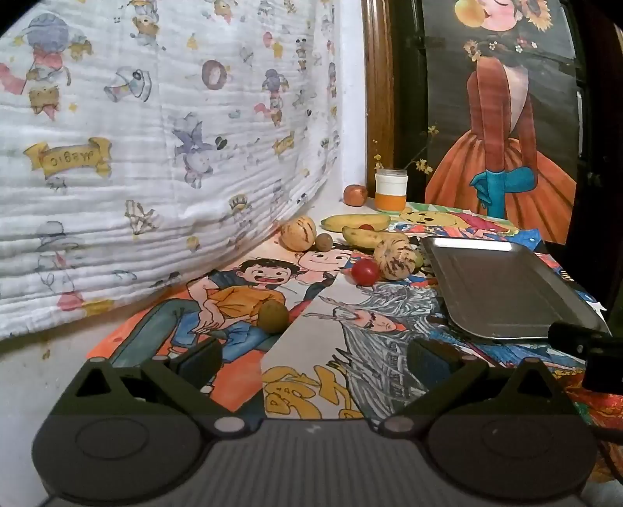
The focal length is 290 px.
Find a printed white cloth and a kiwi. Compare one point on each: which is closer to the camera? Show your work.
Printed white cloth: pixel (156, 156), depth ≈ 20.9 cm
Kiwi: pixel (273, 316), depth ≈ 23.9 cm
Comparison: 20.9 < 23.9
Answer: printed white cloth
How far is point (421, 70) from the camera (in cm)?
77.7
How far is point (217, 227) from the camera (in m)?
0.296
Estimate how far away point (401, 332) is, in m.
0.229
